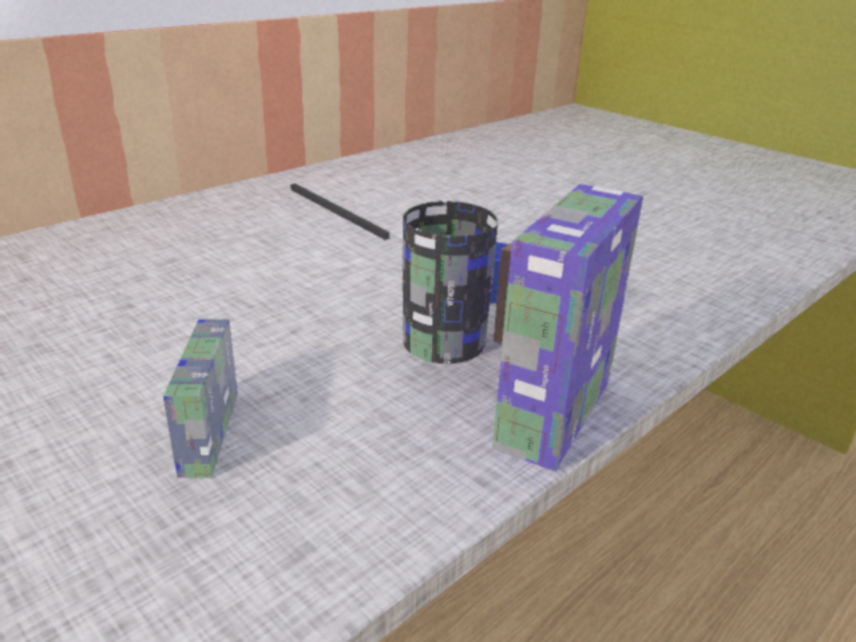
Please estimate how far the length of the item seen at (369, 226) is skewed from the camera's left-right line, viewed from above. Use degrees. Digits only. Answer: 50
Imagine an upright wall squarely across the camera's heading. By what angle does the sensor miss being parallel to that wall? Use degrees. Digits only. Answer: 29
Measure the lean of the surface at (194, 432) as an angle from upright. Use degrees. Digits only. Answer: 0
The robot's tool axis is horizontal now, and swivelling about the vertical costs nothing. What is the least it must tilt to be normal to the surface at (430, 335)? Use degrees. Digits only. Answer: 2
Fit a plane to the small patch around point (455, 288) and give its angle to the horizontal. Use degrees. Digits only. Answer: 89
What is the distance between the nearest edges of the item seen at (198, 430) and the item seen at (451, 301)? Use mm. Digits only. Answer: 183
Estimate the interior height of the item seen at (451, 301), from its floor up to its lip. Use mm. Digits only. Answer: 139
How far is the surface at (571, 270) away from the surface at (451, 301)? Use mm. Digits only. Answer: 210
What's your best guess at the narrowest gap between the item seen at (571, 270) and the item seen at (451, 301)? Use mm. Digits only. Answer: 74
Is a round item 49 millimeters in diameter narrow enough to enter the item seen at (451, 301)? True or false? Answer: true
